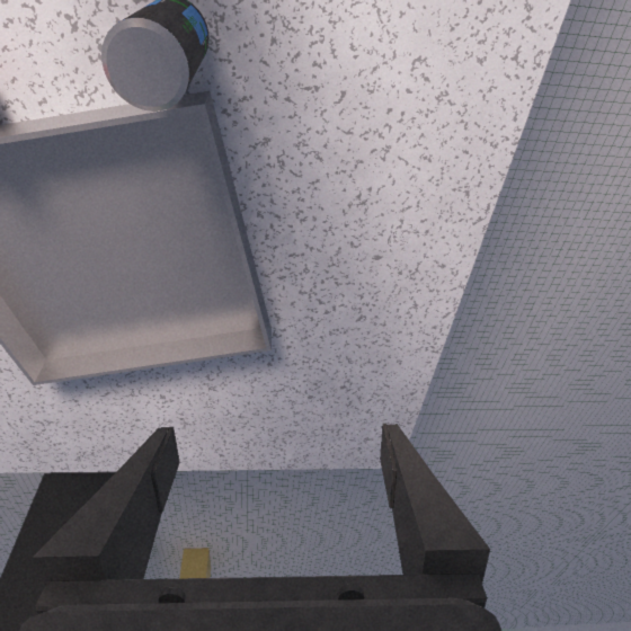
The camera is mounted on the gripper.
the tray at pixel x=123, y=243 z distance from camera: 20 inches
farther item, the surface at x=47, y=487 vs the surface at x=86, y=35: the surface at x=47, y=487
camera proximity the surface at x=340, y=458 vs the can at pixel x=156, y=53: the can at pixel x=156, y=53
the surface at x=143, y=314 / the can at pixel x=156, y=53 distance: 14 inches
the surface at x=231, y=373 camera distance: 26 inches
